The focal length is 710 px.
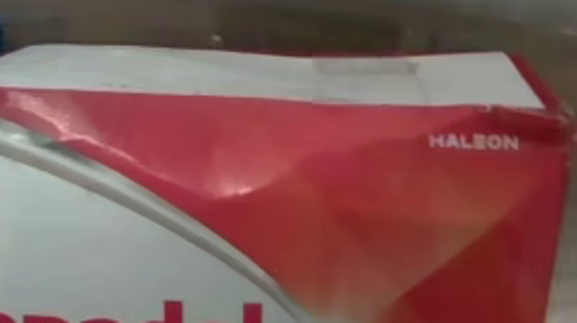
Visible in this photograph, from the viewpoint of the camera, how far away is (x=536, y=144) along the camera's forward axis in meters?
0.070

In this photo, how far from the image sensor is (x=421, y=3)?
10.9 centimetres

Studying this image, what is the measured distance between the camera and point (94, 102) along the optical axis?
6.9 cm

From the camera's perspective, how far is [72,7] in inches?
4.32

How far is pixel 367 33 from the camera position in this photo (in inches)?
4.32

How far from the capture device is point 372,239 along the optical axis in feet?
0.236

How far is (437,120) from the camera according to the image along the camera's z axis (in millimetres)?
70

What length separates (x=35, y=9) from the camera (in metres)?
0.110

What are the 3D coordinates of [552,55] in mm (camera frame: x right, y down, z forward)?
(40, -16, 110)

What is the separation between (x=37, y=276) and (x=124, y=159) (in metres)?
0.016

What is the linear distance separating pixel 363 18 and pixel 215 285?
54 mm

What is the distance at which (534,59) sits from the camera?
110 mm

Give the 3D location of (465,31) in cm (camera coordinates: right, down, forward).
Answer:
(2.7, -2.0, 11.0)

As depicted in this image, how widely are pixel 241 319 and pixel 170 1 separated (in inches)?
2.23

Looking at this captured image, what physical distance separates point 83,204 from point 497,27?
0.229 feet

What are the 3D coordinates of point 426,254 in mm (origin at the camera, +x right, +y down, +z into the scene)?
(14, 9, 72)
